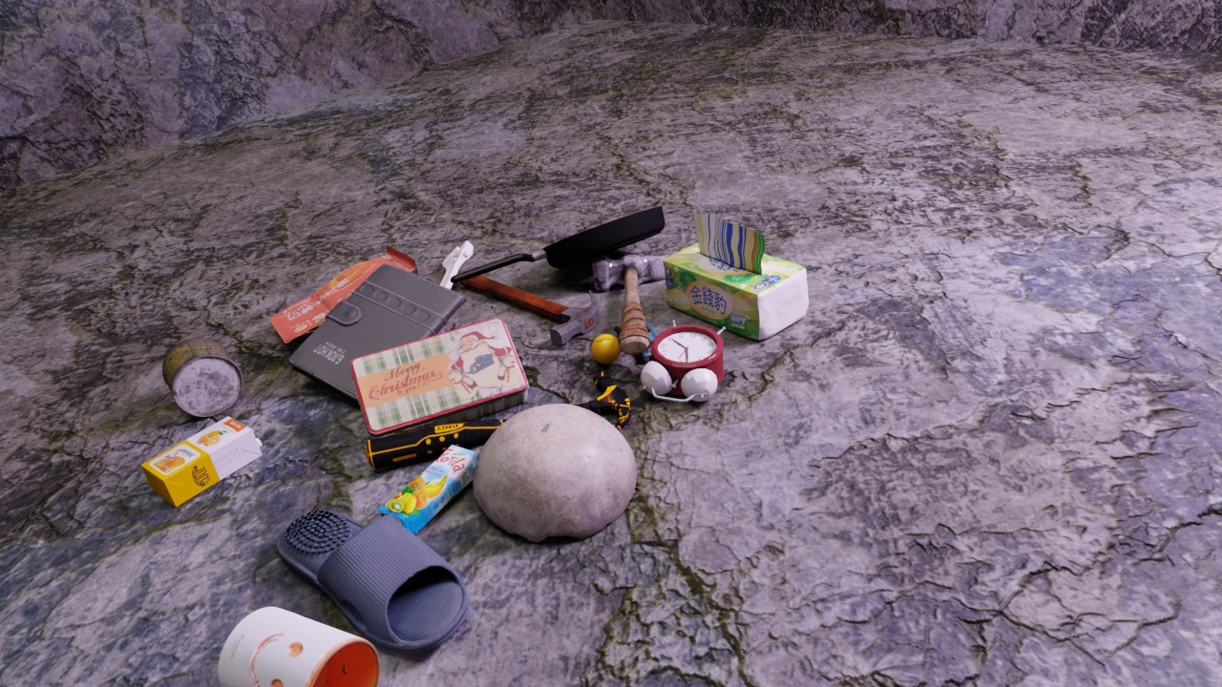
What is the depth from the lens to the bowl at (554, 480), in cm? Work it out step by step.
Opposite edges: (475, 472), (637, 472)
True span across the view ≈ 17.3 cm
Span in the image = 637 - 475 = 162 px
Focal length ≈ 880 px
Depth = focal length × true span / span in the image = 880 × 17.3 / 162 = 94.0 cm
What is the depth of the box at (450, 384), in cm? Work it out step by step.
Opposite edges: (358, 399), (517, 353)
True span across the view ≈ 20.9 cm
Span in the image = √((517 - 358)² + (399 - 353)²) = 166 px
Depth = focal length × true span / span in the image = 880 × 20.9 / 166 = 110.8 cm
